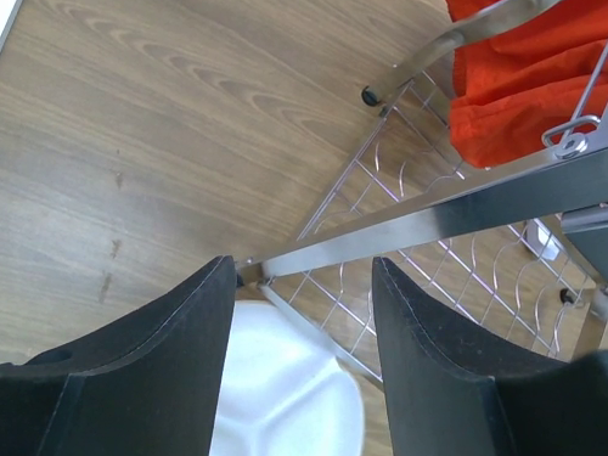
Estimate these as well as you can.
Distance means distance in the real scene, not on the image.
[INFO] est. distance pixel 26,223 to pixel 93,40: 17 cm.
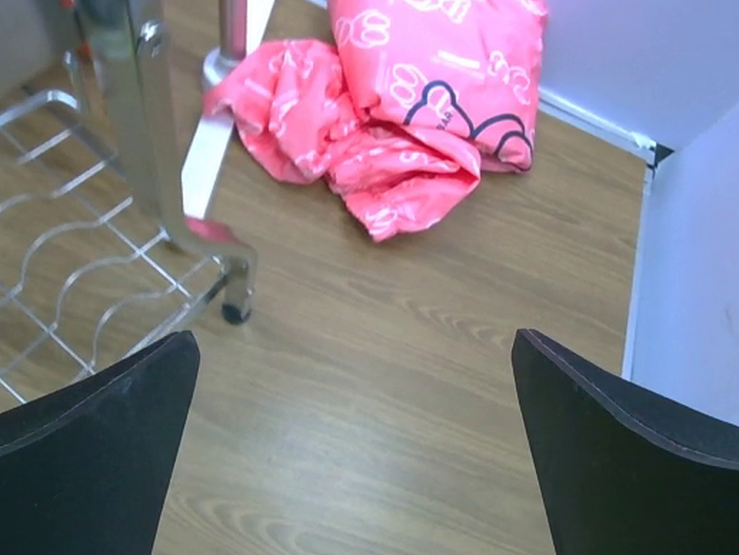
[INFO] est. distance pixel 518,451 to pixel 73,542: 46 cm.
